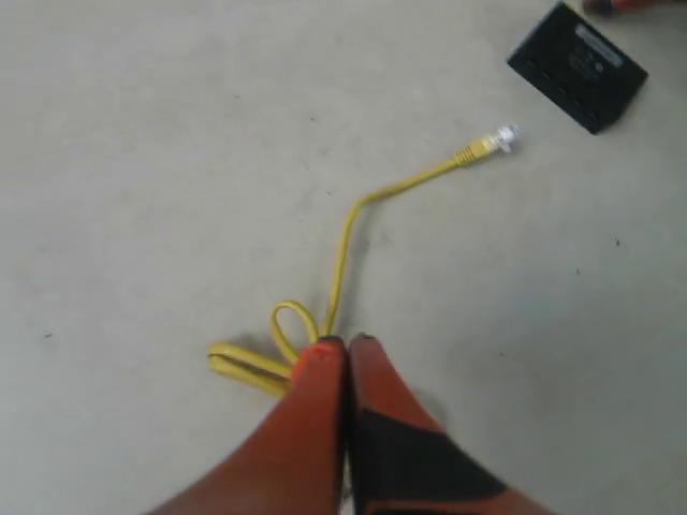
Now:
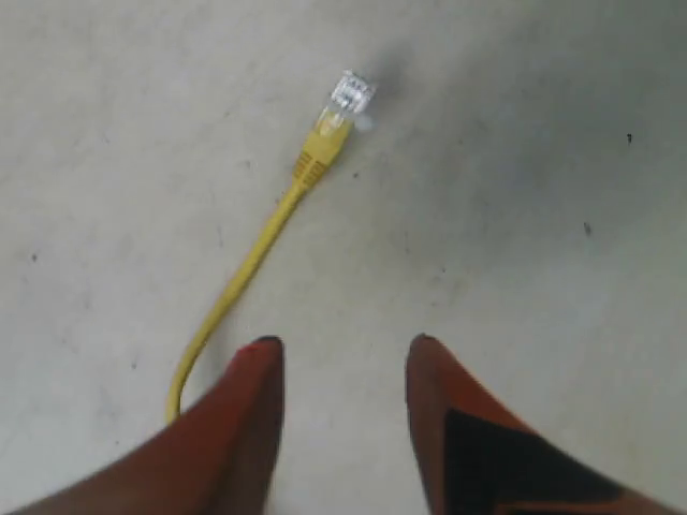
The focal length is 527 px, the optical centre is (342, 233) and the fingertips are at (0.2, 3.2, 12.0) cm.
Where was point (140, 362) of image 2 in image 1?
[333, 193]
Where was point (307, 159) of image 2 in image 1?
[468, 150]
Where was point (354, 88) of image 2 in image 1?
[509, 129]
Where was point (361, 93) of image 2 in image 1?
[512, 133]
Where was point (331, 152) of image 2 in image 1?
[482, 153]
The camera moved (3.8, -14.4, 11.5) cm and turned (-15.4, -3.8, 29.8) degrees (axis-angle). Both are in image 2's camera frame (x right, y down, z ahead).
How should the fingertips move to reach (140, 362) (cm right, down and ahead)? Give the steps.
Match in image 1: (333, 193)
Lens distortion: small
Corrected for the turn = (333, 193) rotated by (15.4, 3.8, -29.8) degrees = (310, 52)
Parallax in y = 52 - 362 = -310 px
Pixels from centre = 52 - 233 = -181 px
Depth = (focal length * move down - pixels from centre * move ahead) / parallax = (527 * (-14.4) - (-181) * 11.5) / (-310) = (-7588.8 - (-2081.5)) / (-310) = -5507.3 / (-310) = 17.8 cm
Right of the camera = (x - centre x) * depth / focal length = (140 - 342) * 17.8 / 527 = -6.8 cm
Down from the camera = (y - centre y) * depth / focal length = (362 - 233) * 17.8 / 527 = 4.4 cm
From the fingertips = (right, down, depth) - fingertips = (-6.8, 4.4, 17.8) - (0.2, 3.2, 12.0) = (-7.0, 1.2, 5.8) cm
Would the fingertips close on that exact spot? no
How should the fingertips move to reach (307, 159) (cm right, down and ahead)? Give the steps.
Match in image 1: (468, 150)
Lens distortion: small
Corrected for the turn = (468, 150) rotated by (15.4, 3.8, -29.8) degrees = (415, -72)
Parallax in y = -72 - 159 = -231 px
Pixels from centre = -72 - 233 = -305 px
Depth = (focal length * move down - pixels from centre * move ahead) / parallax = (527 * (-14.4) - (-305) * 11.5) / (-231) = (-7588.8 - (-3507.5)) / (-231) = -4081.3 / (-231) = 17.7 cm
Right of the camera = (x - centre x) * depth / focal length = (307 - 342) * 17.7 / 527 = -1.2 cm
Down from the camera = (y - centre y) * depth / focal length = (159 - 233) * 17.7 / 527 = -2.5 cm
From the fingertips = (right, down, depth) - fingertips = (-1.2, -2.5, 17.7) - (0.2, 3.2, 12.0) = (-1.4, -5.7, 5.7) cm
Would the fingertips close on that exact spot? no
